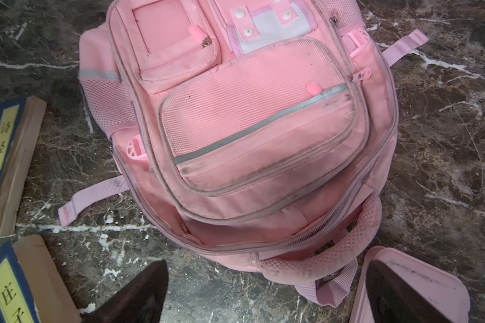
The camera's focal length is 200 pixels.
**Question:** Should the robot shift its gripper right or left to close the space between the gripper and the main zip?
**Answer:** Right.

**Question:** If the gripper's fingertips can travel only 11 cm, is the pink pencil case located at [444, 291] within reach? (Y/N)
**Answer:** N.

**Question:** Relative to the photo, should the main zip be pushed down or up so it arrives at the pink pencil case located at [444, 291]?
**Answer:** Down.

